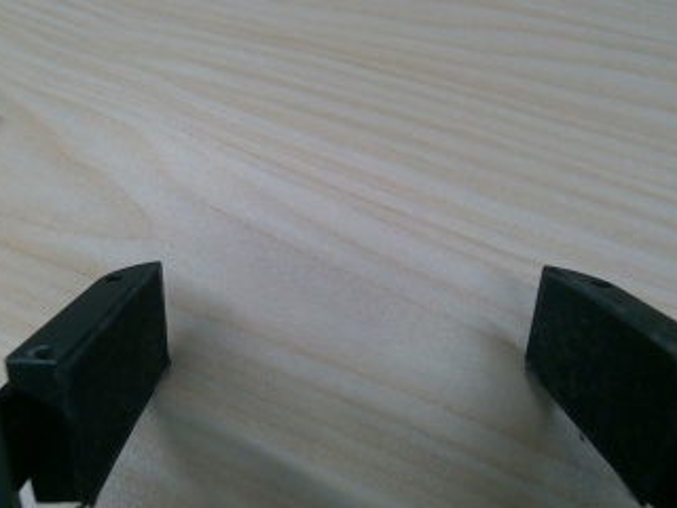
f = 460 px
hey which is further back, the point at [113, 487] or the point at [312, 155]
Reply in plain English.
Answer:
The point at [312, 155], by depth.
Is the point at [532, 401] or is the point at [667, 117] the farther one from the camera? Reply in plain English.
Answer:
The point at [667, 117].
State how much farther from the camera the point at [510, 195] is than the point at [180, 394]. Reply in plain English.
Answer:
That's about 1.2in.
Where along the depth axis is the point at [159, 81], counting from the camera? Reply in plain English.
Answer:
Roughly 5.5in from the viewpoint.
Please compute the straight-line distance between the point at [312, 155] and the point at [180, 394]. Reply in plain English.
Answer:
My estimate is 2.8in.
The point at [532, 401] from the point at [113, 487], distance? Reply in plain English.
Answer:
About 3.4in apart.
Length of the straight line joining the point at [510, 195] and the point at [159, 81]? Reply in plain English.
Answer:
They're about 4.3in apart.
